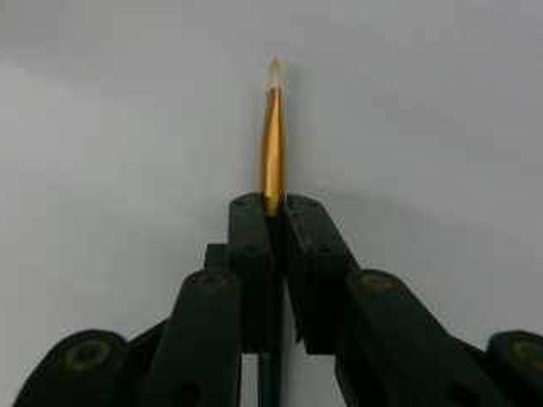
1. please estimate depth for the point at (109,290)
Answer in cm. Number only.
11.7
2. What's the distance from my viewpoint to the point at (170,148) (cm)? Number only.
11.5
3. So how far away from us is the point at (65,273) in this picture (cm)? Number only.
11.6
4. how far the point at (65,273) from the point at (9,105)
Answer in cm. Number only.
5.8
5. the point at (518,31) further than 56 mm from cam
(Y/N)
Y
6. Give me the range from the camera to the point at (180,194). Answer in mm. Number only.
115
